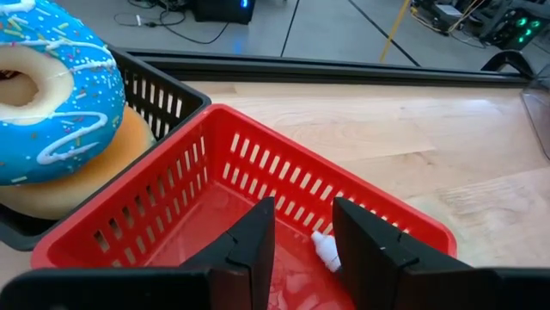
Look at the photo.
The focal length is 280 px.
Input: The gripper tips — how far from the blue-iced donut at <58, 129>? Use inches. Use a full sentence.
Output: The blue-iced donut at <58, 129> sits 4.3 inches from the gripper's fingertips.
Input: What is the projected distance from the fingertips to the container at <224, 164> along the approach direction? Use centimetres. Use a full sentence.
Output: Depth-wise, along the approach, the container at <224, 164> lies in front of the fingers by 7.4 centimetres.
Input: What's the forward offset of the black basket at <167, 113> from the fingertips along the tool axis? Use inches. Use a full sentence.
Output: For the fingertips to be even with the black basket at <167, 113>, the arm must advance 3.3 inches.
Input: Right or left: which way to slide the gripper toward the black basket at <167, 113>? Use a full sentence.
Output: With respect to the fingers, the black basket at <167, 113> is located on the left.
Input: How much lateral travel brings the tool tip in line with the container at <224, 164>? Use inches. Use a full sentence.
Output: The horizontal offset in the image from the tool tip to the container at <224, 164> is 1.8 inches to the left.
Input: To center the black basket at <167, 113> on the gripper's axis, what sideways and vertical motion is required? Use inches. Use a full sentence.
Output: Aligning the claw with the black basket at <167, 113> in the gripper's frame takes 3.3 inches to the left and 0.8 inches up.
